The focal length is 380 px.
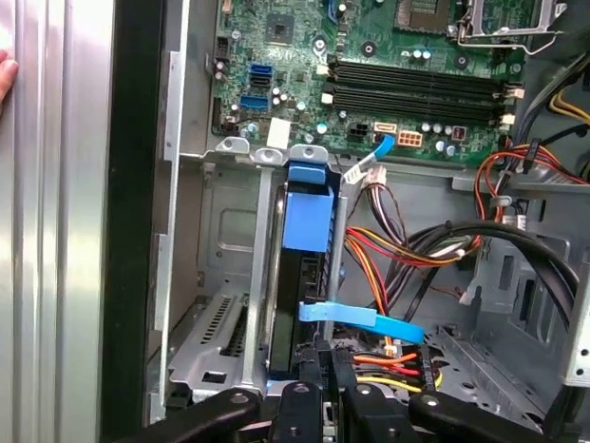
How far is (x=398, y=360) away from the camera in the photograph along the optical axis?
0.570 ft

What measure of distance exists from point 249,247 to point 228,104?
123mm

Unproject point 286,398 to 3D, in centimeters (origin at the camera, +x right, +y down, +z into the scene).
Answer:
(-0.2, 5.1, 10.6)

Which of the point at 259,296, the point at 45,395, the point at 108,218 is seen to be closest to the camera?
the point at 108,218

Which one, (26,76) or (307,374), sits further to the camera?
(26,76)

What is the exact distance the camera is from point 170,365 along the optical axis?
7.81 inches

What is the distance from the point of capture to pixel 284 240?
0.577ft

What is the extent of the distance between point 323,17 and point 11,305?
0.375 m

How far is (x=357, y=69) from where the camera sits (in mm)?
298

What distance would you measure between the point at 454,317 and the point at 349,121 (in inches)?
7.92

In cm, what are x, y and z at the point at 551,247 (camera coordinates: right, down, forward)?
(17.0, 1.7, 24.7)

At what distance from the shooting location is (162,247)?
16.6 centimetres

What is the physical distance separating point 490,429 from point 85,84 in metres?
0.367

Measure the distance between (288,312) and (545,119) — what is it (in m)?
0.287

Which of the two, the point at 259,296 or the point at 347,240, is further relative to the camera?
the point at 347,240

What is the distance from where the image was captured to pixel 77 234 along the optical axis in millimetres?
336

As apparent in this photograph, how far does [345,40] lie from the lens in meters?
0.301

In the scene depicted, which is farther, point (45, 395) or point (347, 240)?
point (45, 395)

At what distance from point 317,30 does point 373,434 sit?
0.965 feet

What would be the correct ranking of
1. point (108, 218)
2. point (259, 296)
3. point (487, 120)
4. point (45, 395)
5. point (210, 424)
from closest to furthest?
1. point (210, 424)
2. point (108, 218)
3. point (259, 296)
4. point (487, 120)
5. point (45, 395)

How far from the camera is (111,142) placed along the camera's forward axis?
0.154 m

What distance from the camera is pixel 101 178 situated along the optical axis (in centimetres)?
33.0

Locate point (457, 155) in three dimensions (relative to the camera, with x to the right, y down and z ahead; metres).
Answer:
(0.135, -0.055, 0.313)
